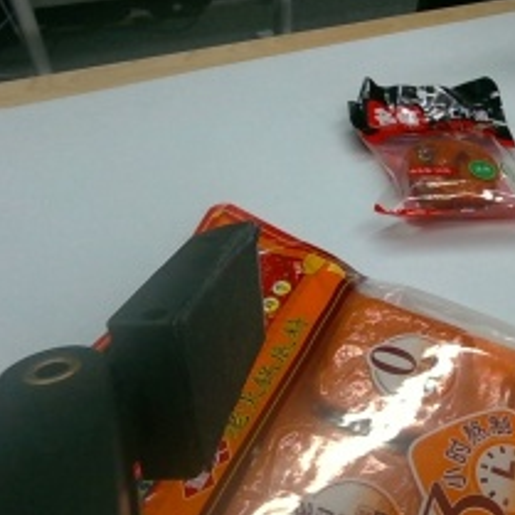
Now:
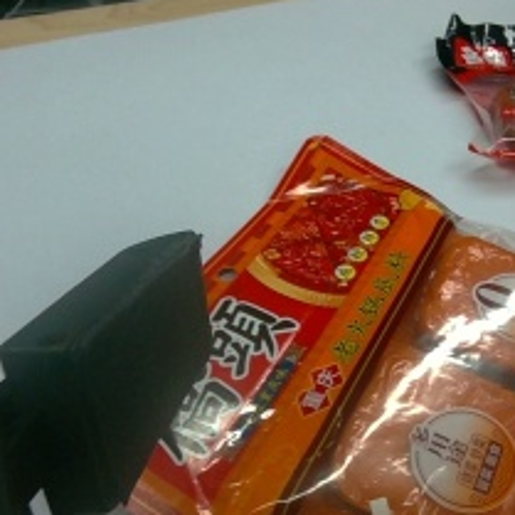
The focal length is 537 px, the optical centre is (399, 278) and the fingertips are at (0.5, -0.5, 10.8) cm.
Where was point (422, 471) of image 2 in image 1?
out of view
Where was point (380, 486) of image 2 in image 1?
out of view
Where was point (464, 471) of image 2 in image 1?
out of view
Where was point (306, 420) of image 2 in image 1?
[188, 502]
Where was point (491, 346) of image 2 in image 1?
[383, 410]
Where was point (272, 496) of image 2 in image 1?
out of view
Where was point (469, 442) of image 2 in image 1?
out of view
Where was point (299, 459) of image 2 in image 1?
out of view
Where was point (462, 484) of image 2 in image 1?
out of view
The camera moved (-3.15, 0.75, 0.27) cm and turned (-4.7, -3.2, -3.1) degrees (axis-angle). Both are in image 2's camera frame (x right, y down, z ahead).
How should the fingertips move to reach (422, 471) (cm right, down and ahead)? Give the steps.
In image 1: out of view, so can't triangulate
Depth by eye ≈ 16.9 cm
Right of the camera = (x − centre x) × depth / focal length = (422 − 399) × 16.9 / 537 = 0.7 cm
Down from the camera = (y − centre y) × depth / focal length = (471 − 278) × 16.9 / 537 = 6.1 cm
Offset = (right, down, depth) − fingertips = (0.7, 6.1, 16.9) − (0.5, -0.5, 10.8) = (0.2, 6.6, 6.1) cm
Would closing now pinch that exact spot? no
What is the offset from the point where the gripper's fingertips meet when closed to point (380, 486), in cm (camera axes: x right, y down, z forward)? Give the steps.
In image 1: out of view, so can't triangulate
Depth by eye ≈ 16.6 cm
Right of the camera = (x − centre x) × depth / focal length = (380 − 399) × 16.6 / 537 = -0.6 cm
Down from the camera = (y − centre y) × depth / focal length = (486 − 278) × 16.6 / 537 = 6.4 cm
Offset = (right, down, depth) − fingertips = (-0.6, 6.4, 16.6) − (0.5, -0.5, 10.8) = (-1.1, 6.9, 5.8) cm
Would closing now pinch that exact spot? no
